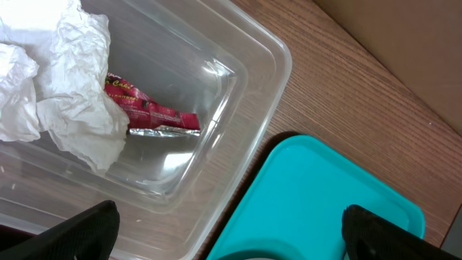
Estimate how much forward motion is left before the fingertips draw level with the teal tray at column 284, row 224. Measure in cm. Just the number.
15.4
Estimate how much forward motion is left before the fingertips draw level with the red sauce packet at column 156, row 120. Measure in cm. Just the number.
12.9
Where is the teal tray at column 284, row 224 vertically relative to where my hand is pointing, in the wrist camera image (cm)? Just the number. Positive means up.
-17.6
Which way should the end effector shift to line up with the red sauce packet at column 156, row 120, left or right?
left
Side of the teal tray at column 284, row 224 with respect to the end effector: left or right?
right
